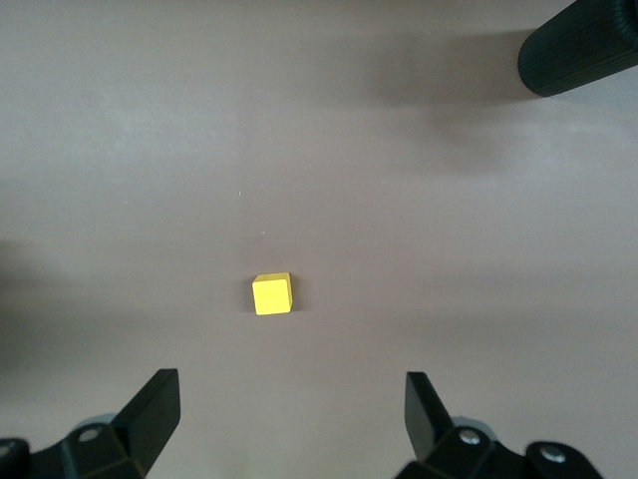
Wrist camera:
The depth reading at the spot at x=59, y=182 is 58 cm.
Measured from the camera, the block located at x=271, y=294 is 55 cm away.
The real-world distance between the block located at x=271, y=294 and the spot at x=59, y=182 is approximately 37 cm.
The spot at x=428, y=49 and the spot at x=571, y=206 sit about 31 cm from each other.
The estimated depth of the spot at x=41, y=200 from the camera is 58 cm.
